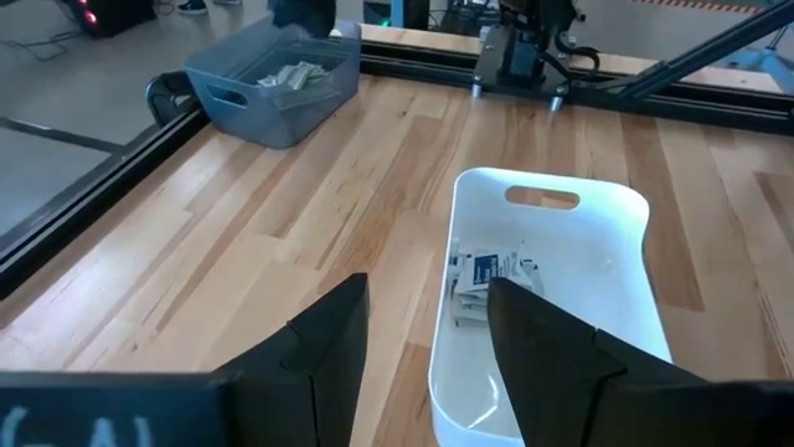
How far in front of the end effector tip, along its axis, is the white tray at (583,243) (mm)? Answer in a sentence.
The axial distance from the jaws to the white tray at (583,243) is 210mm.
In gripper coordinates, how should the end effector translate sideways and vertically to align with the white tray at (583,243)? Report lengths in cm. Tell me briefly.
Move the gripper 14.1cm to the right and 7.0cm down.
